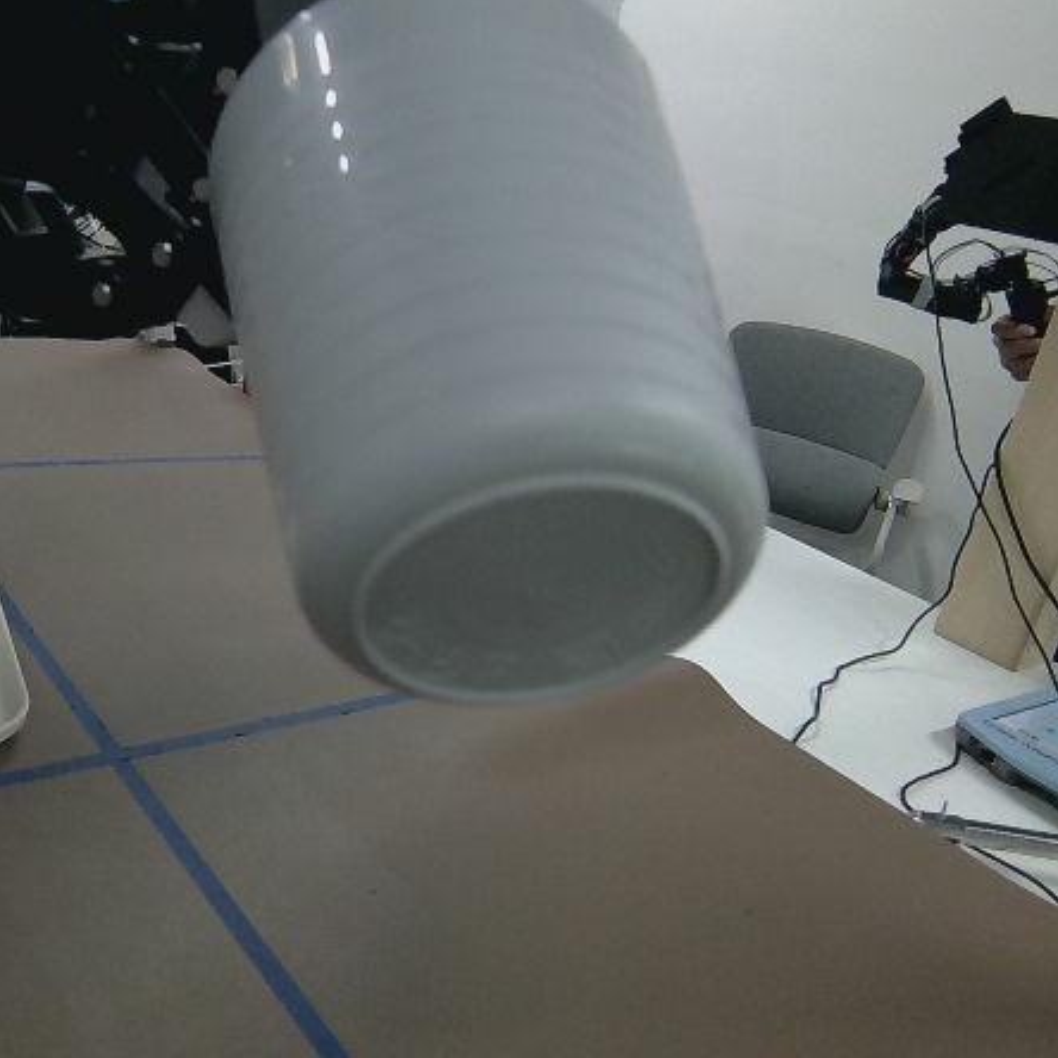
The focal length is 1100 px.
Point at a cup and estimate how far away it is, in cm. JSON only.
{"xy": [515, 480], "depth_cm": 13.7}
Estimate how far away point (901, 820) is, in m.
0.633
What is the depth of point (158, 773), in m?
0.544
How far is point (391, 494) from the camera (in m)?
0.140
